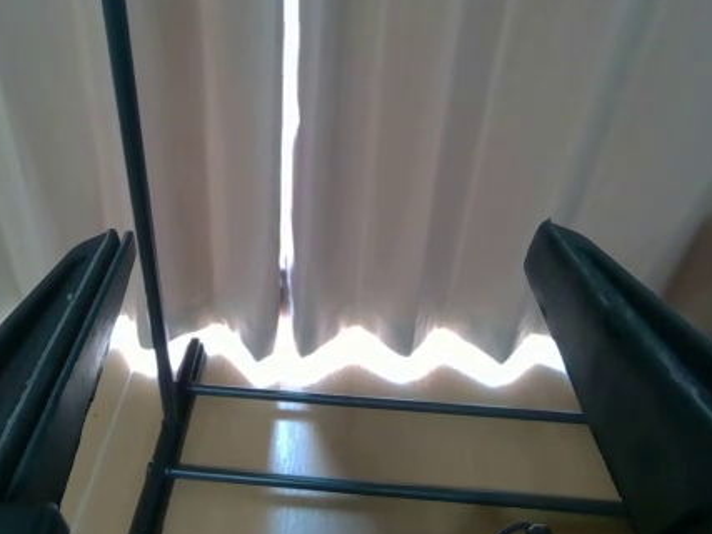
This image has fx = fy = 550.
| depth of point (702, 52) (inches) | 29.2 |
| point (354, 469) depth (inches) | 34.2 |
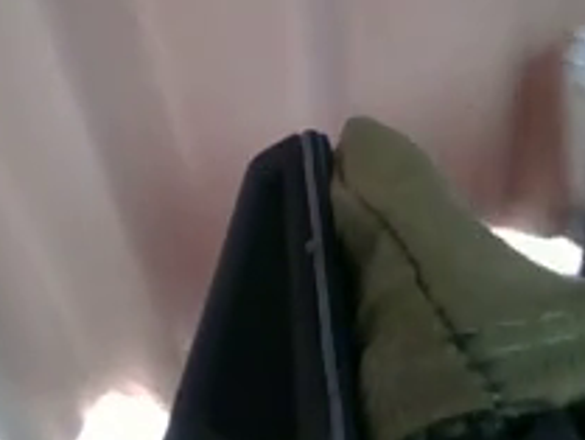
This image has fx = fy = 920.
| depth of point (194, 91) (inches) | 30.1 |
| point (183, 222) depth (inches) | 34.2 |
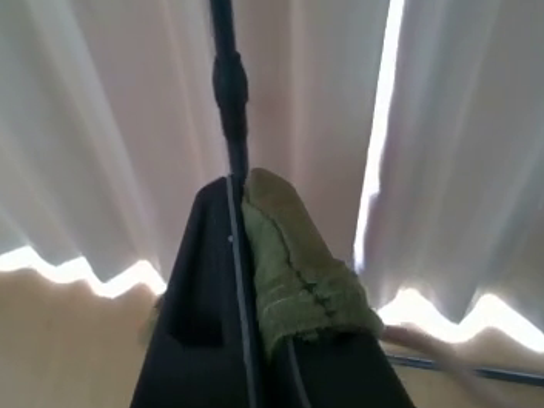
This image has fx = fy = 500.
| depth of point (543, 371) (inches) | 43.0 |
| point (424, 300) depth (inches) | 45.3 |
